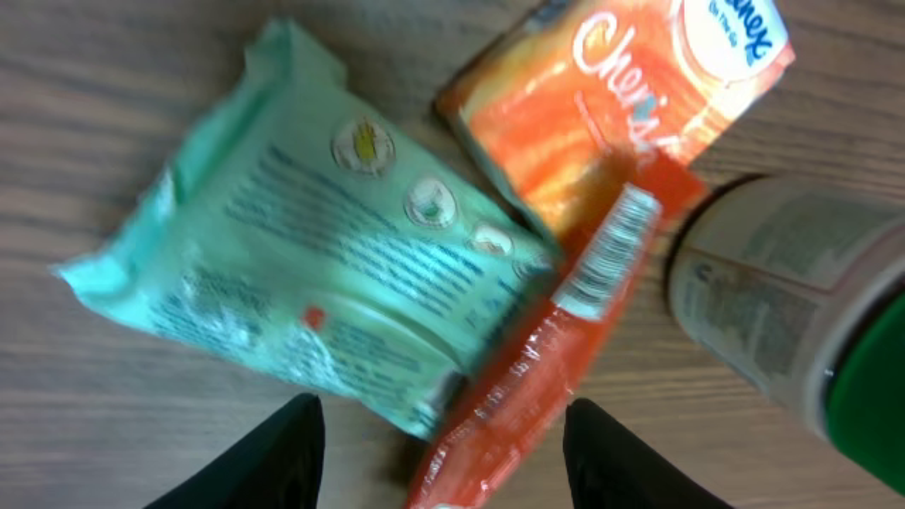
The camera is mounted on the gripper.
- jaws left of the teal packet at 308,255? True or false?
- False.
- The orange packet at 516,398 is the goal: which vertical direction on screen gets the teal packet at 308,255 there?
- Down.
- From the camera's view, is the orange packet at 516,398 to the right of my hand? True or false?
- True.
